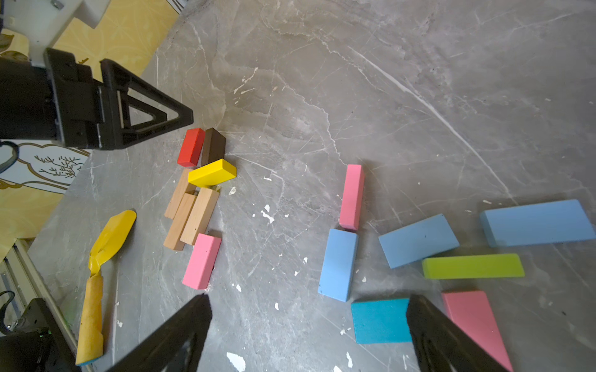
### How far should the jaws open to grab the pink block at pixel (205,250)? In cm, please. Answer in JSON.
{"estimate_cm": 3.2}

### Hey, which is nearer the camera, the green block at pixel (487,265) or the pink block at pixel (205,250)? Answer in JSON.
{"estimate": "green block"}

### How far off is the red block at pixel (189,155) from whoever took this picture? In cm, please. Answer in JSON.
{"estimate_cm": 33.9}

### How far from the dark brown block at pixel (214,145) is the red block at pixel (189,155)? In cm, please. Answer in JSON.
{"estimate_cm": 5.6}

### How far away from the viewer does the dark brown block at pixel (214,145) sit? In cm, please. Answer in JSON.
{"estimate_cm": 31.7}

